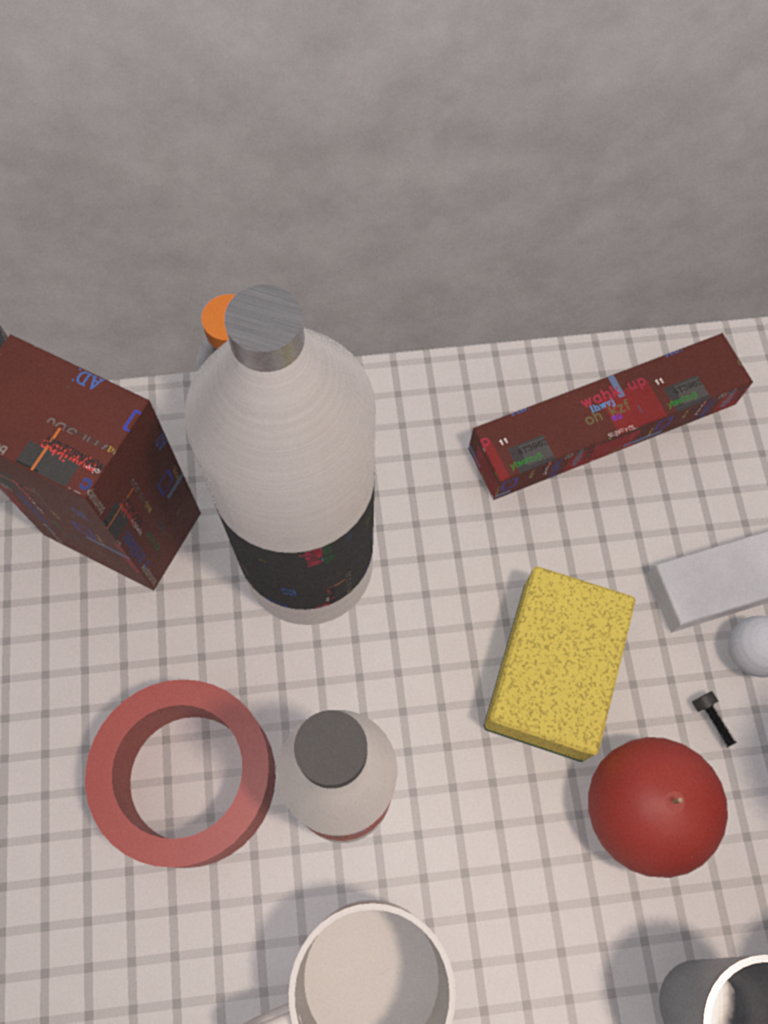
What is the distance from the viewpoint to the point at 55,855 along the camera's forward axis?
1.956ft

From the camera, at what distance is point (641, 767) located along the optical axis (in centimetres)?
55.5

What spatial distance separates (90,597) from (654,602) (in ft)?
1.250

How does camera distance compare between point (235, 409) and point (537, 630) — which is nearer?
point (235, 409)

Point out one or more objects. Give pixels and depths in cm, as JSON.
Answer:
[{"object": "bolt", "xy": [712, 713], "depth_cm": 62.3}]

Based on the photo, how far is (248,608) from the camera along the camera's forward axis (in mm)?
653

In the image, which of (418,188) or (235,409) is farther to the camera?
(418,188)

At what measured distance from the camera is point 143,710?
0.580 m

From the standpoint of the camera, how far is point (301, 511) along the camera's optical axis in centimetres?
45.1

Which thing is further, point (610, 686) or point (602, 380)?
point (602, 380)

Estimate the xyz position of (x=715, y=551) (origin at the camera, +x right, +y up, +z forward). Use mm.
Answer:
(221, -26, 648)

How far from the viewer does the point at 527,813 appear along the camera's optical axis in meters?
0.609

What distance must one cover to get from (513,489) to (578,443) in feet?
0.181

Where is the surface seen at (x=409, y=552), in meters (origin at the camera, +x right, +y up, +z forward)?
(0.018, -0.028, 0.669)

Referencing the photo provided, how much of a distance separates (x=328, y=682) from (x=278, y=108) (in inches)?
16.98

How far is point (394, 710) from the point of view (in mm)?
631

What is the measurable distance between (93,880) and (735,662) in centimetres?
42.5

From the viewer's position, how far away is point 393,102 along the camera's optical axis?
0.744 meters
